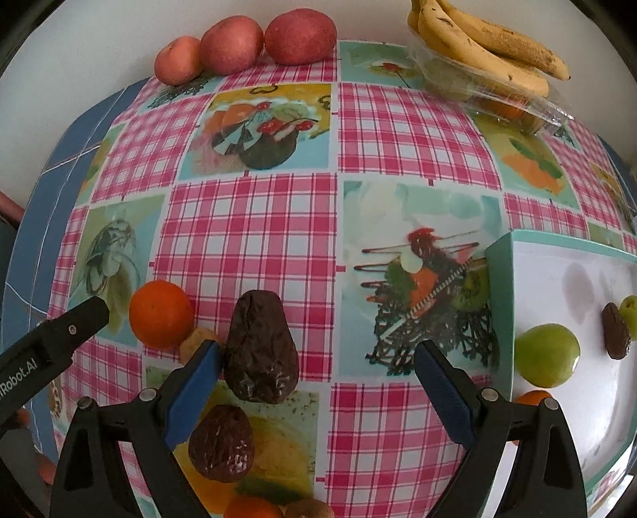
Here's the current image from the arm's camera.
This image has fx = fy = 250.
**The orange at <161, 314> or pixel <282, 93>: which one is nearer the camera?**
The orange at <161, 314>.

**Which is farther from the spot the photo was taken from, pixel <429, 181> or the dark wrinkled avocado at <261, 346>?**
Pixel <429, 181>.

**Find the depth of the white tray at <501, 279>. Measure in centimetres.**
Roughly 11.2 centimeters.

**what depth is pixel <217, 130> at
Measure in centimetres.**
Roughly 17.8 centimeters.

**I need the actual distance from the orange at <161, 314> to the dark wrinkled avocado at <261, 346>, not the on-screen one. Measure in centimetres.**
Roughly 5.7 centimeters.

**I want to know how far pixel <267, 442> is from the camera. Measure in centimetres.**
Roughly 11.0 centimeters.

